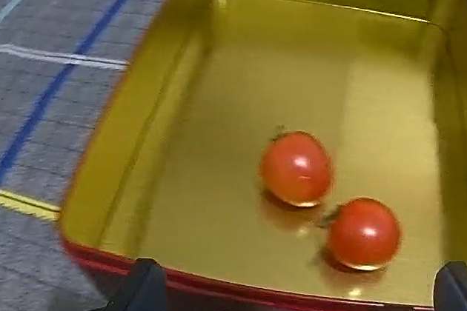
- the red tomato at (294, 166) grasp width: 3 centimetres
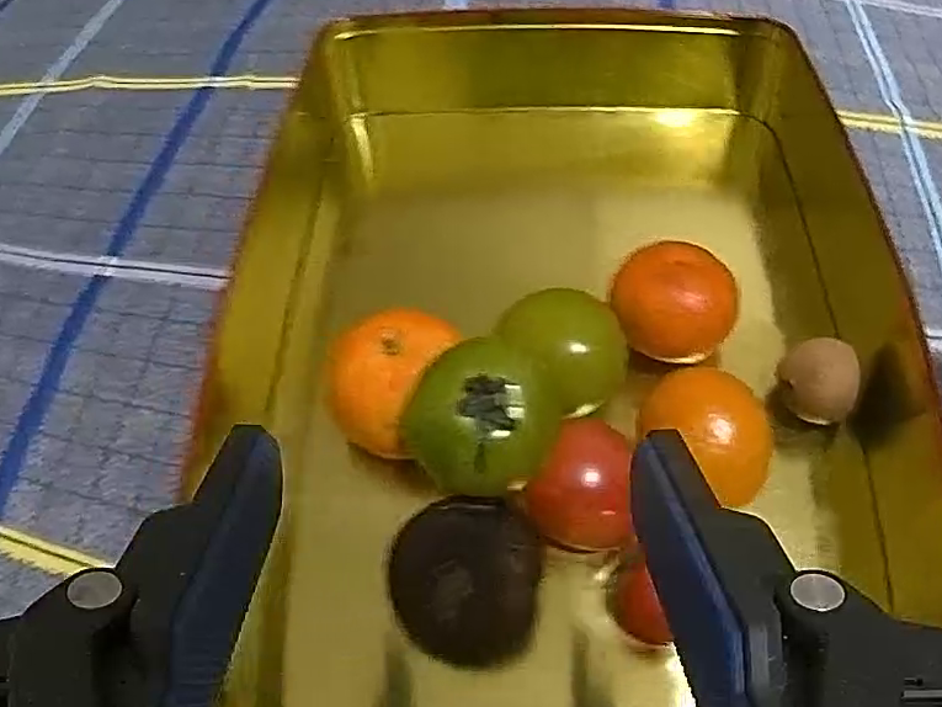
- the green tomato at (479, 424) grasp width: 3 centimetres
